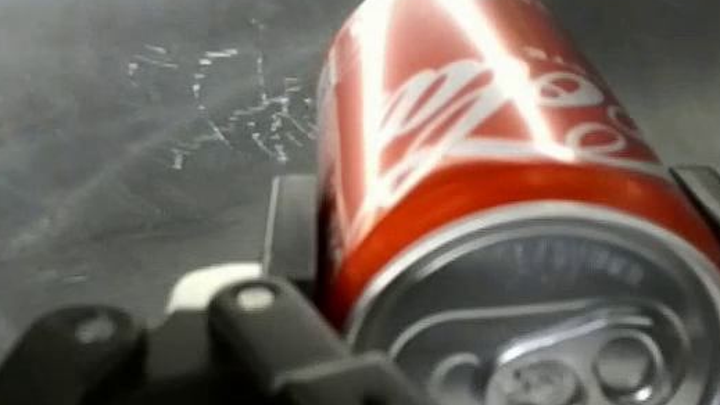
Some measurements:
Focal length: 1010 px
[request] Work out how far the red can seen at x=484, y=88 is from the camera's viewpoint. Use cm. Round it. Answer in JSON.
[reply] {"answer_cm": 16}
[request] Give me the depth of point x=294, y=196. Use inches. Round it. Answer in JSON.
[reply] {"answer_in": 6}
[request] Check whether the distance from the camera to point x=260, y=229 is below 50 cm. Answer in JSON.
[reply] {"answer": true}
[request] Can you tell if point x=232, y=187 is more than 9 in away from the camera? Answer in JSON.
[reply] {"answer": true}
